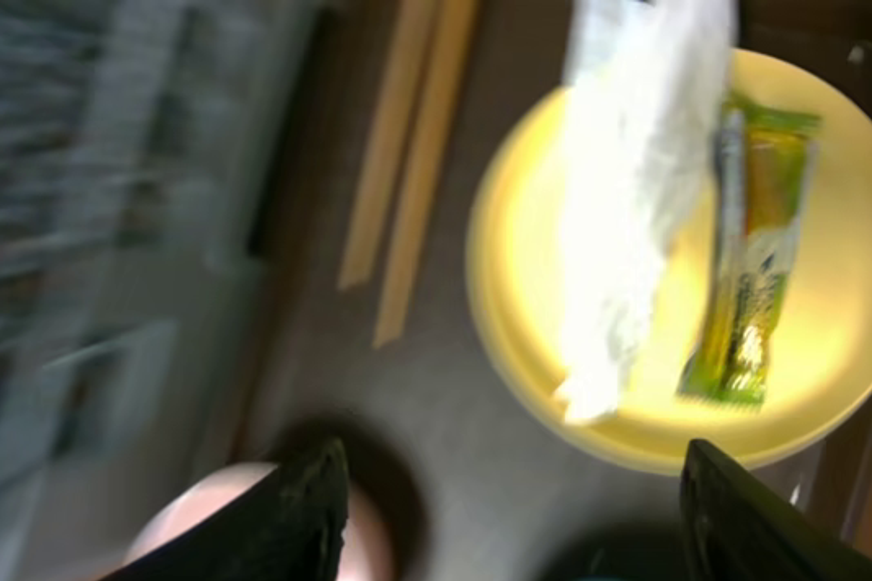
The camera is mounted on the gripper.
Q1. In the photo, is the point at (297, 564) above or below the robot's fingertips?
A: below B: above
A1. A

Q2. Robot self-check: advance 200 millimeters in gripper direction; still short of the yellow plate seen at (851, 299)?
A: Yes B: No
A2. B

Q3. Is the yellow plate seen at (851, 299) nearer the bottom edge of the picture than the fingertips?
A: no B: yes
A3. A

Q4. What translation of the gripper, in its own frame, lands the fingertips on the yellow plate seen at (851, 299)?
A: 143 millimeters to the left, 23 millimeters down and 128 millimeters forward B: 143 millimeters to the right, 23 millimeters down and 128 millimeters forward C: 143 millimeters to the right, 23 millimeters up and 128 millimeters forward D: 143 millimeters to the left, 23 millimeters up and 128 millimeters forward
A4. B

